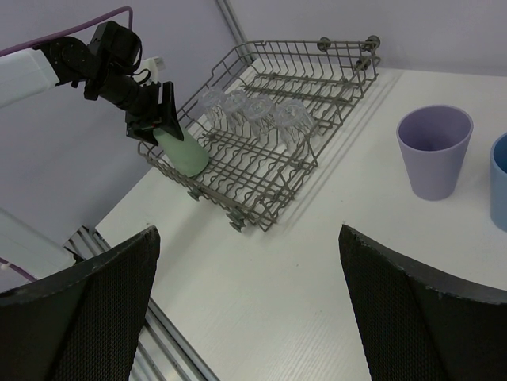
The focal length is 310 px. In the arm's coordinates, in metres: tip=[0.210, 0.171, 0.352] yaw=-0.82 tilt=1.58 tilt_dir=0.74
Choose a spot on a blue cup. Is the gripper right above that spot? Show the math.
Blue cup: pixel (499, 151)
Going straight down, the gripper lands at: (361, 371)
Error right in the image ~ 0.222 m
Error up in the image ~ 0.187 m
Image right, in the arm's axes = (cos(yaw), sin(yaw)) = (cos(-0.82), sin(-0.82)) = (0.682, -0.731)
Image up, in the arm's axes = (-sin(yaw), cos(yaw)) = (0.731, 0.682)
Move = error right * image right + error up * image up = 0.222 * (0.682, -0.731) + 0.187 * (0.731, 0.682) = (0.288, -0.035) m
Goal = tip + move = (0.210, 0.171) + (0.288, -0.035) = (0.498, 0.136) m
Length of the move = sqrt(0.288**2 + (-0.035)**2) = 0.290 m
Lined up (within 0.02 m)? 0.290 >= 0.02, so no
